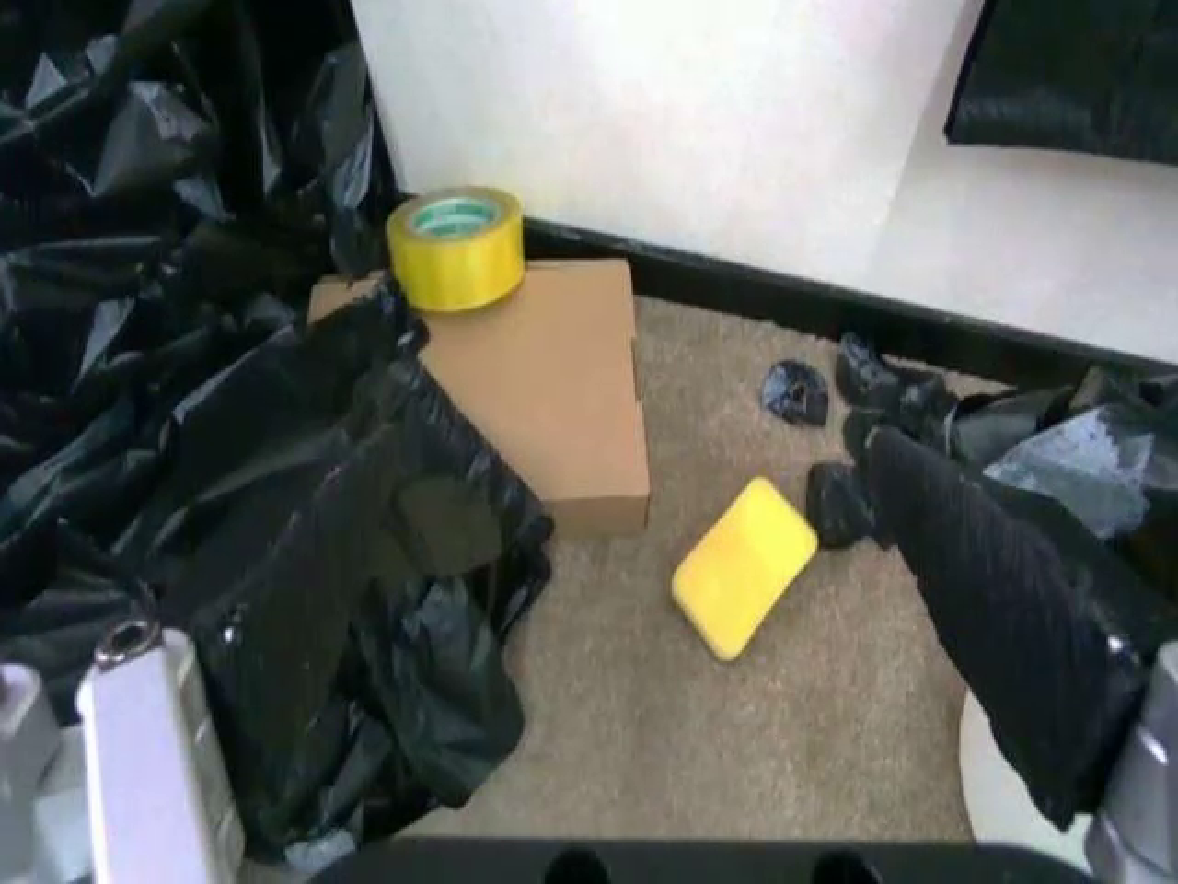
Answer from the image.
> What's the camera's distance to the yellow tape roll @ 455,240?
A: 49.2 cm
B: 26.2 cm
A: 49.2 cm
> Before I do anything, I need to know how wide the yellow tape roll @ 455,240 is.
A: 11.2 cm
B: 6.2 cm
A: 11.2 cm
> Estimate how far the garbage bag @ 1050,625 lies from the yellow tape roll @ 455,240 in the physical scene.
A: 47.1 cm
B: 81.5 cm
A: 47.1 cm
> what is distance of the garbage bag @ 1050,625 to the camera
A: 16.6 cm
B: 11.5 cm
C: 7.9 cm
C: 7.9 cm
